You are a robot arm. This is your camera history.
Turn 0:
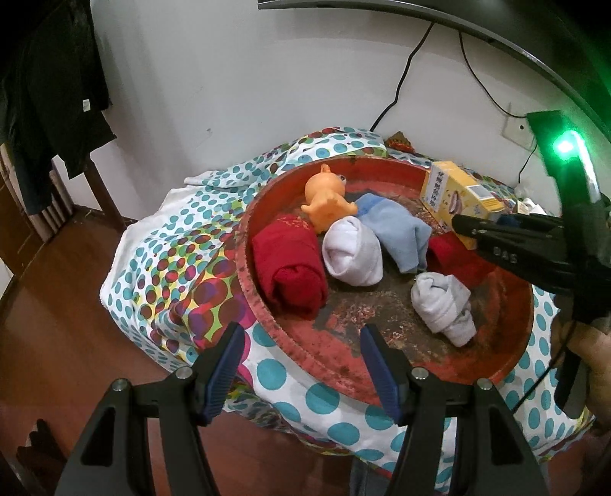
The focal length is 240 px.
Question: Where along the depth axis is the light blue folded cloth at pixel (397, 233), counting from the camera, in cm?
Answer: The camera is 19.9 cm from the light blue folded cloth at pixel (397, 233).

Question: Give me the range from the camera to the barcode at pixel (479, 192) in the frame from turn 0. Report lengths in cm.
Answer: It's roughly 16.3 cm from the lens.

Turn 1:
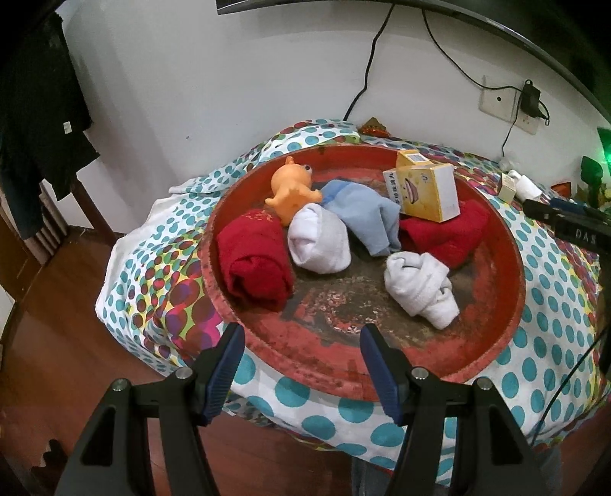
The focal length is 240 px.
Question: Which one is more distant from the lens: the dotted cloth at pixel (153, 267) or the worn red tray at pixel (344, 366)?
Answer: The dotted cloth is further.

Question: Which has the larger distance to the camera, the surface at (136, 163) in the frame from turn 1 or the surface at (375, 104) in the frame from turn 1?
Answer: The surface at (136, 163) in the frame from turn 1 is more distant.

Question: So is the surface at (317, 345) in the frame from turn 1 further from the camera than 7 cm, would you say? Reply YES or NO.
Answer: YES

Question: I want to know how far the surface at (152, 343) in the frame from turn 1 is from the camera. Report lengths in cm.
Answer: About 31.7 cm from the camera.

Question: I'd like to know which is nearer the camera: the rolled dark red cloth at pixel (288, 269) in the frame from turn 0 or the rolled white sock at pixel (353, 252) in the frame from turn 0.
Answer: It looks like the rolled dark red cloth is nearer.

